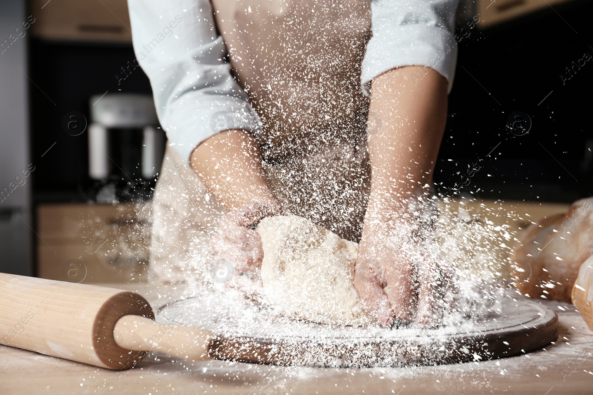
- What distance separates the ball of dough near x=310, y=272 from the round wooden cutting board near x=364, y=341 (inches)? Digits only.
= 5.6
- How far is the spot at x=534, y=263 away from the blurred coffee maker near x=124, y=147 (inches)? Digits only.
= 57.0
- Tell me how far into the scene the round wooden cutting board near x=364, y=341 sits, measured from the camera. (Unit: inches) Digits only.
= 19.2
- Is the ball of dough near x=310, y=272 in front of the blurred coffee maker near x=124, y=147, as seen from the camera?
= Yep
- Looking at this photo, what's the depth of the spot at x=57, y=150 (inches)? Digits only.
= 73.4
- Which one's further back, the spot at x=330, y=5 or the spot at x=534, y=263?
= spot at x=330, y=5
- What distance is the spot at x=111, y=246 from the camera at (inches)? Digits only.
= 71.9
